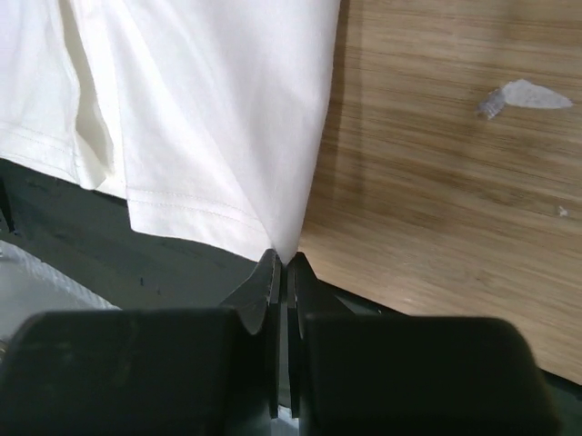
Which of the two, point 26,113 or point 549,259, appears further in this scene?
point 26,113

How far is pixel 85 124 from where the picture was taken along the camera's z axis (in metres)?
0.18

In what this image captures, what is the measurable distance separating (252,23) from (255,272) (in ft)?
0.28

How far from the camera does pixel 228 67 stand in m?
0.13

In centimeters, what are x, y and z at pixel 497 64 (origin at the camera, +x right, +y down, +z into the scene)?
(5.6, -4.2, 9.6)

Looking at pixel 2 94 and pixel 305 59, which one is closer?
pixel 305 59

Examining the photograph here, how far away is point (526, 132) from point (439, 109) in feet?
0.08

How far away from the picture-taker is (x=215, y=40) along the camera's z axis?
13.0 cm

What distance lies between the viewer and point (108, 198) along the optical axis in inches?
8.84

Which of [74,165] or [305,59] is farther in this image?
[74,165]

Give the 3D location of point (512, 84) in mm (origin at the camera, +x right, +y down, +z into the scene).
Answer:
(61, -37, 97)

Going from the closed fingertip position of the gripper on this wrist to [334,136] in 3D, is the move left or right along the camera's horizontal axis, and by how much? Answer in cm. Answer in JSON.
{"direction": "right", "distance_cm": 1.8}

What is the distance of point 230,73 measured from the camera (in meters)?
0.13

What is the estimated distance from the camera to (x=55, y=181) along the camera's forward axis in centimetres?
24.9

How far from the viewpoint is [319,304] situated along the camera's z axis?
89 mm

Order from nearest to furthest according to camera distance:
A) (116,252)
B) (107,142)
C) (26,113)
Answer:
(107,142) < (26,113) < (116,252)

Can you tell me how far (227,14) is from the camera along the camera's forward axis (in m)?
0.12

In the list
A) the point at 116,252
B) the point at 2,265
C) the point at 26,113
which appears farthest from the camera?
the point at 2,265

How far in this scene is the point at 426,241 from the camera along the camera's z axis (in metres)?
0.13

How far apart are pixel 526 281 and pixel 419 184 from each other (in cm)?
4.9

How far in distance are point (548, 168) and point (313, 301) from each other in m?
0.08

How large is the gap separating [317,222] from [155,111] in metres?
0.09

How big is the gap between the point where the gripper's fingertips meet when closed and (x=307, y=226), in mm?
18

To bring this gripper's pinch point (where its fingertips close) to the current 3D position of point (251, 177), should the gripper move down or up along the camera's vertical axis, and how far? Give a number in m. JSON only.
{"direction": "up", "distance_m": 0.034}

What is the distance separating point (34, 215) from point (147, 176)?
0.19m

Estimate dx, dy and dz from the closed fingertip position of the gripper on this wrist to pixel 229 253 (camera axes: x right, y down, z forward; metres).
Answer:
(-0.030, 0.001, 0.040)

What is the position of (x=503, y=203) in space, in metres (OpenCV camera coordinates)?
(0.067, -0.005, 0.112)
